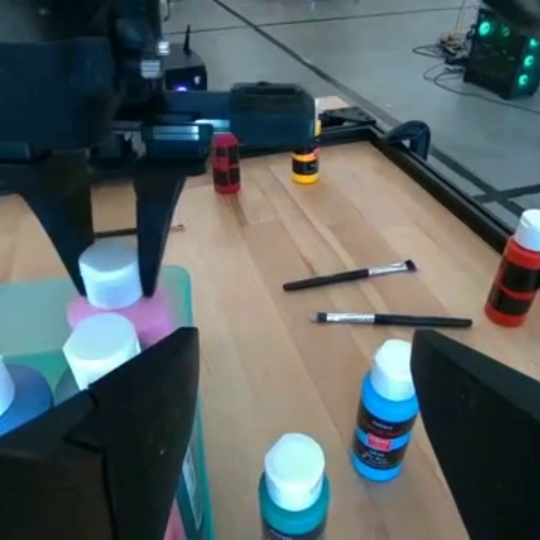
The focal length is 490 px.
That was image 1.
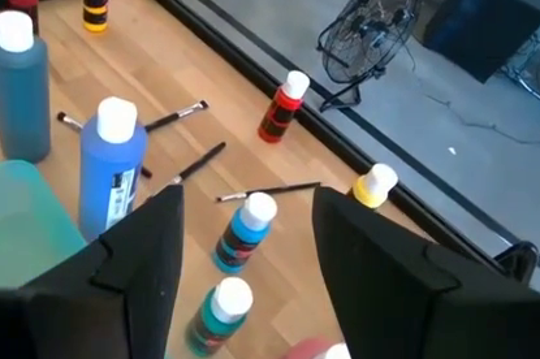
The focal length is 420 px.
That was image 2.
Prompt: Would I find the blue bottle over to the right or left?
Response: Left

